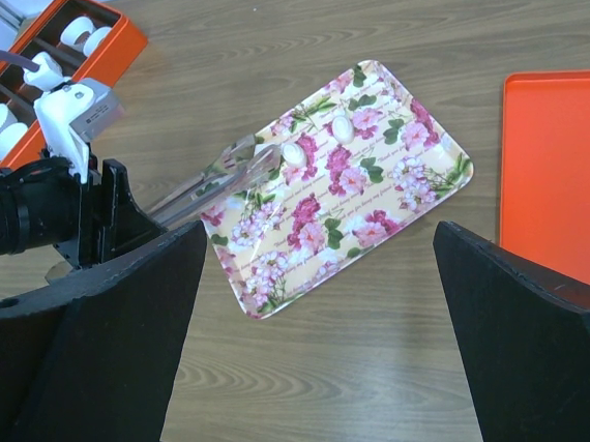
What is the true length of the pink-flowered tray at (284, 235), not its size in pixels? No need to be exact.
12 inches
how far away is the pink-flowered tray at (284, 235) from the camera in this shot
No need to be exact.
19 inches
Tell me which of the orange tray at (573, 125) and the orange box at (3, 85) is more distant from the lens.
the orange box
How far is it from the pink-flowered tray at (284, 235) over to the orange box at (3, 85)? No need to be exact.
24 inches
